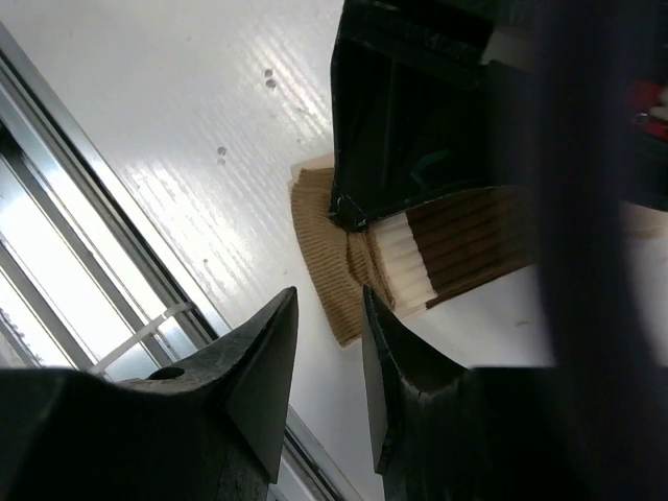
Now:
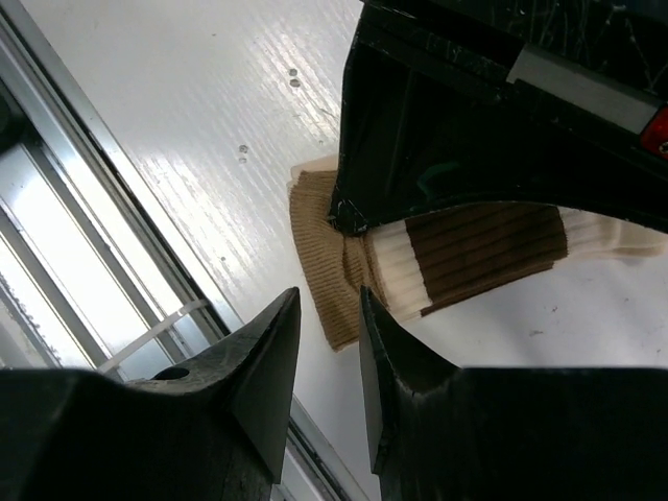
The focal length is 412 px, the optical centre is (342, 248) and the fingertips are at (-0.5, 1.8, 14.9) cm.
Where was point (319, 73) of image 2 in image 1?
[295, 73]
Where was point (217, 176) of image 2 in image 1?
[197, 179]
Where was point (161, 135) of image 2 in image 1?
[140, 141]
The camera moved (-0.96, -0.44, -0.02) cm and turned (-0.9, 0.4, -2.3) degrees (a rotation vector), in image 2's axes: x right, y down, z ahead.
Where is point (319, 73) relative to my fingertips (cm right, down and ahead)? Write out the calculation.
In image 1: (295, 73)
Lens distortion: small
Without the rotation = (295, 73) rotated by (0.9, -0.4, 2.3) degrees = (299, 63)
Shift in x = 299 - 319 = -20 px
Pixels from centre = 299 - 342 = -43 px
Depth = (focal length * move right - pixels from centre * move ahead) / shift = (412 * (-0.96) - (-43) * (-0.02)) / (-20) = (-395.52 - 0.86) / (-20) = -396.38 / (-20) = 19.8 cm
Right of the camera = (x - centre x) * depth / focal length = (319 - 342) * 19.8 / 412 = -1.1 cm
Down from the camera = (y - centre y) * depth / focal length = (73 - 248) * 19.8 / 412 = -8.4 cm
Offset = (right, down, depth) - fingertips = (-1.1, -8.4, 19.8) - (-0.5, 1.8, 14.9) = (-0.6, -10.2, 4.9) cm
Between the fingers? no
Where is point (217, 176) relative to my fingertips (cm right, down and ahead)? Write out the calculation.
In image 1: (197, 179)
Lens distortion: small
Without the rotation = (197, 179) rotated by (0.9, -0.4, 2.3) degrees = (196, 166)
Shift in x = 196 - 217 = -21 px
Pixels from centre = 196 - 342 = -146 px
Depth = (focal length * move right - pixels from centre * move ahead) / shift = (412 * (-0.96) - (-146) * (-0.02)) / (-21) = (-395.52 - 2.92) / (-21) = -398.44 / (-21) = 19.0 cm
Right of the camera = (x - centre x) * depth / focal length = (217 - 342) * 19.0 / 412 = -5.8 cm
Down from the camera = (y - centre y) * depth / focal length = (176 - 248) * 19.0 / 412 = -3.3 cm
Offset = (right, down, depth) - fingertips = (-5.8, -3.3, 19.0) - (-0.5, 1.8, 14.9) = (-5.3, -5.1, 4.1) cm
Between the fingers? no
